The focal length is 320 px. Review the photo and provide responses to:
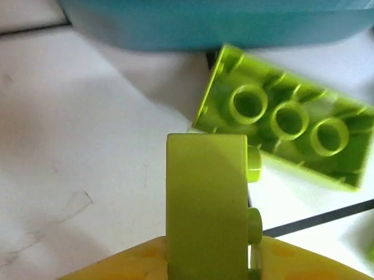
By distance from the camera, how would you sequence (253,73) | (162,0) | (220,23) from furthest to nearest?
(253,73) → (220,23) → (162,0)

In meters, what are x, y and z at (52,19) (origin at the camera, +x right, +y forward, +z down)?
(-0.053, 0.128, -0.048)

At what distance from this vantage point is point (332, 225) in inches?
5.19

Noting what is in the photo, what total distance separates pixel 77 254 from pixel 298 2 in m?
0.11

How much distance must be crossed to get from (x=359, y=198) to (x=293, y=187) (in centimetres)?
3.0

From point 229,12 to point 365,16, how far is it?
56 millimetres

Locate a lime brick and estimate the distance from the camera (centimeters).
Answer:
(207, 217), 8.0 centimeters

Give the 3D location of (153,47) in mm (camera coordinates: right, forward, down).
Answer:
(-12, 119, -34)

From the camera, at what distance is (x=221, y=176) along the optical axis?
0.260 ft

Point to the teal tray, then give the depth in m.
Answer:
(228, 12), 0.070 m

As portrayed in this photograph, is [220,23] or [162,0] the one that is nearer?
[162,0]

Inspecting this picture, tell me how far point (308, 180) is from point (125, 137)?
0.252 feet

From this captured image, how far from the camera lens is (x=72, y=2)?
6.9 centimetres

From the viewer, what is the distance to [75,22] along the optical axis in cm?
11.8

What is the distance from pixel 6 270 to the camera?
0.12 m

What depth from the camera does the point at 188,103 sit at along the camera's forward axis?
0.428 ft

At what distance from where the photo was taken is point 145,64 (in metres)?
0.13

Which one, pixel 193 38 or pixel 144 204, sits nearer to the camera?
pixel 193 38

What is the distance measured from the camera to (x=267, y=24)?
0.302 feet
